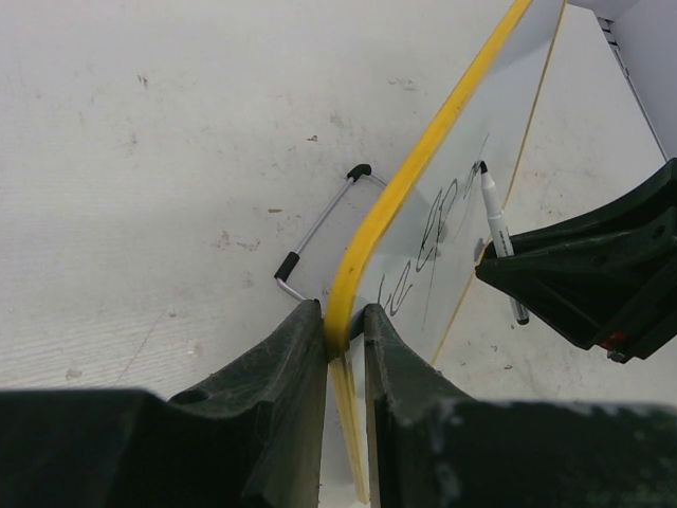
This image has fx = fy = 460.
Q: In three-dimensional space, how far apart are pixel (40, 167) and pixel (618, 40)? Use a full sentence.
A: Measured point to point, pixel (40, 167) and pixel (618, 40) are 1.004 m apart.
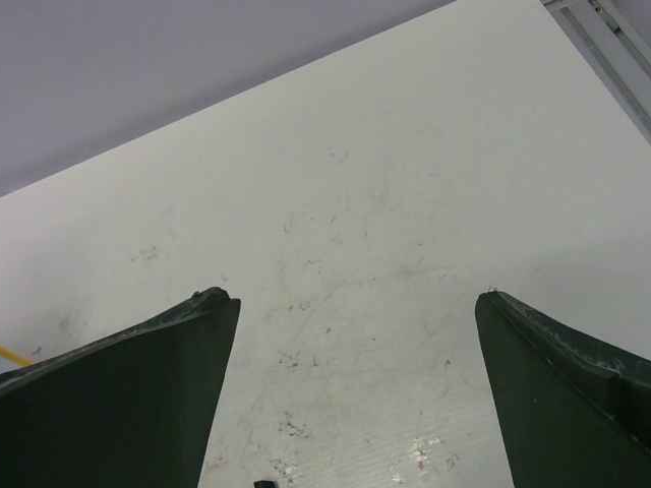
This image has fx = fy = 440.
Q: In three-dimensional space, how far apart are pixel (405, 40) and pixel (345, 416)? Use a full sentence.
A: Measured point to point, pixel (405, 40) and pixel (345, 416) are 0.437 m apart.
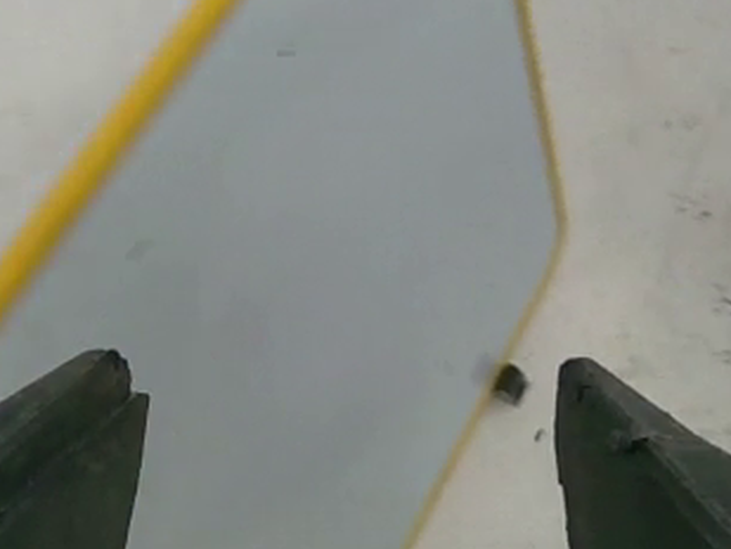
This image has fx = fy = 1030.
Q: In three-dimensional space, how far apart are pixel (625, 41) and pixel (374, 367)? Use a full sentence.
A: Measured point to point, pixel (625, 41) and pixel (374, 367) are 0.298 m apart.
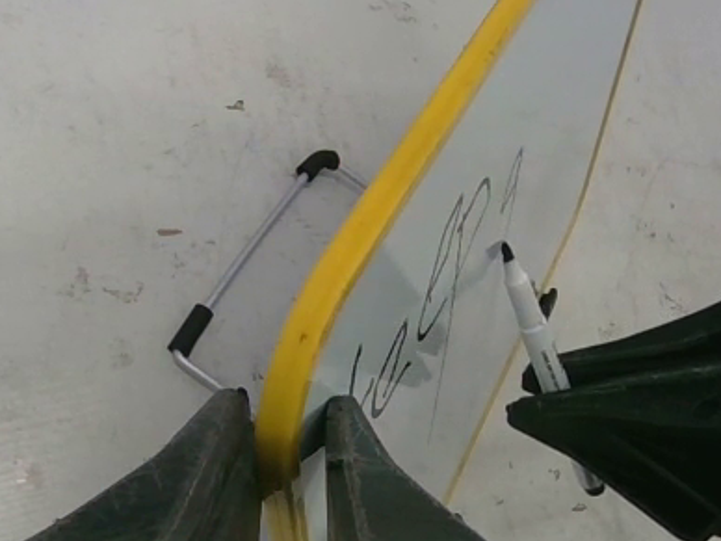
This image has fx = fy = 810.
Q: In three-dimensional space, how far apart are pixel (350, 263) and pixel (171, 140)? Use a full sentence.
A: Measured point to point, pixel (350, 263) and pixel (171, 140) are 0.314 m apart.
